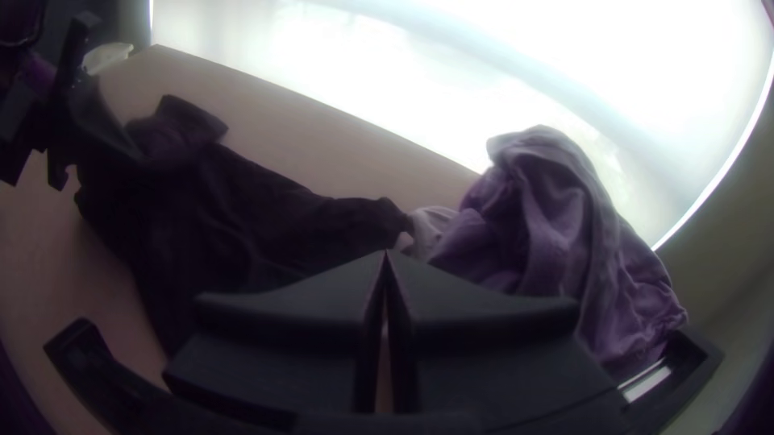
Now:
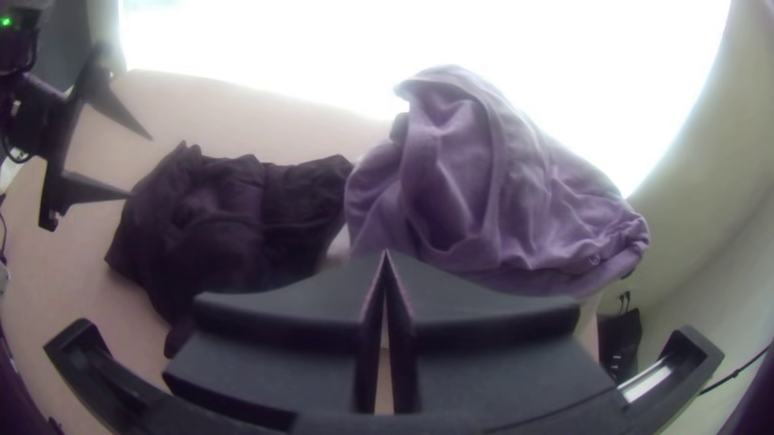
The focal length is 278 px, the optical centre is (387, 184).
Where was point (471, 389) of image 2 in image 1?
on the gripper
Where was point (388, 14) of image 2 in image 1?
[449, 35]
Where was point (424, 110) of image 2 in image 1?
[534, 196]
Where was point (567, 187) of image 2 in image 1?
[629, 275]
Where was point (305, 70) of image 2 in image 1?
[346, 80]
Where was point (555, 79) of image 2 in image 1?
[607, 133]
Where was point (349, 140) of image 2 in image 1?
[395, 176]
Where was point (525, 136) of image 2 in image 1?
[614, 229]
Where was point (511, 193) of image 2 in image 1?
[594, 293]
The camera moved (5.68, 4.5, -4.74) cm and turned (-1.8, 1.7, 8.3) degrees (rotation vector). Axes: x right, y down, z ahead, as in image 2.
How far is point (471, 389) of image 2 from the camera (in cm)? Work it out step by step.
Match in image 1: it moves with the camera, so can't triangulate
Depth ~ 2.9 cm
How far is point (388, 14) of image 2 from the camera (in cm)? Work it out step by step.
Match in image 1: (449, 35)
Lens distortion: too large to triangulate
Depth ~ 48.4 cm
